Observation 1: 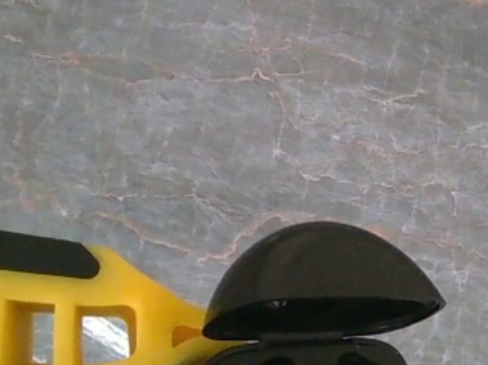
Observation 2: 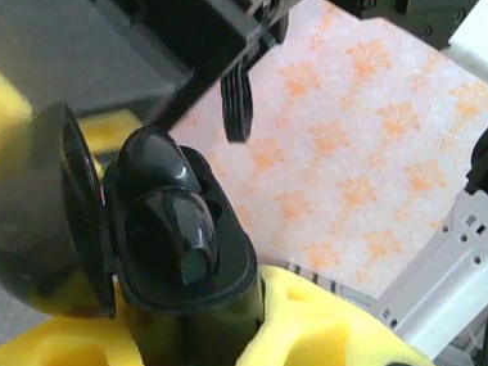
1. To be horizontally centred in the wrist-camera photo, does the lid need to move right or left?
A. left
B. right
B
